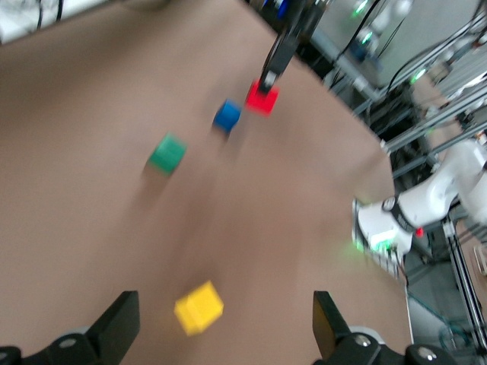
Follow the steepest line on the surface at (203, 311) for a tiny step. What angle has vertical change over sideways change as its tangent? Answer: 9°.
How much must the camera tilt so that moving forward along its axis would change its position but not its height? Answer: 41°.
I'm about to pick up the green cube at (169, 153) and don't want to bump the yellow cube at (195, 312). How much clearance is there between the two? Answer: 22.4 centimeters.
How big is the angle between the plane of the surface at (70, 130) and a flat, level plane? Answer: 0°.
